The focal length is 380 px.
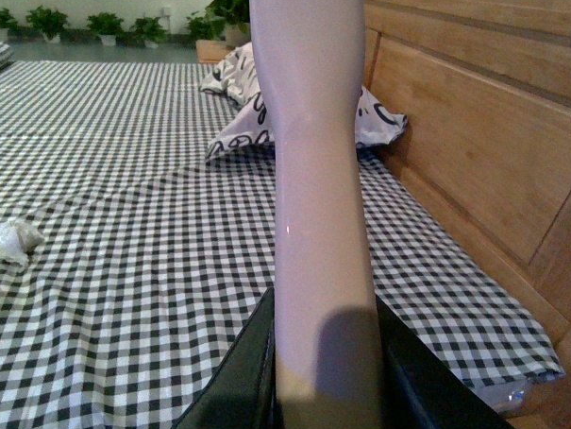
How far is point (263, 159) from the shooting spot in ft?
2.71

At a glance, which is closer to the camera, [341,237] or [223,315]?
[341,237]

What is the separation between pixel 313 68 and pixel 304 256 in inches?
2.17

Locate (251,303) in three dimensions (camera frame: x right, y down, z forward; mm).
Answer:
(-42, 110, 464)

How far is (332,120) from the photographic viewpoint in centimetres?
10.2

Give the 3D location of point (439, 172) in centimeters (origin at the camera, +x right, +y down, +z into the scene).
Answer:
(28.2, -7.7, 68.8)

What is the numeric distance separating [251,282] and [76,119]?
715 millimetres

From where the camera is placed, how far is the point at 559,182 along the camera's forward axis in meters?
0.46

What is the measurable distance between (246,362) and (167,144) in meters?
0.84

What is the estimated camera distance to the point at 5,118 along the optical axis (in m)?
0.90

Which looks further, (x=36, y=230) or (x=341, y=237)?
(x=36, y=230)

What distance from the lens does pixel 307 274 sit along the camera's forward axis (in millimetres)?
82

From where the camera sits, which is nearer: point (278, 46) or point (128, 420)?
point (278, 46)

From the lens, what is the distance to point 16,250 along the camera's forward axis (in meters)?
0.50

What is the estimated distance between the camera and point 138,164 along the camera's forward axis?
0.76 meters

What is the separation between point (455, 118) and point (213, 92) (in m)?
0.78

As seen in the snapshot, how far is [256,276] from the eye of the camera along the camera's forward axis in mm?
507
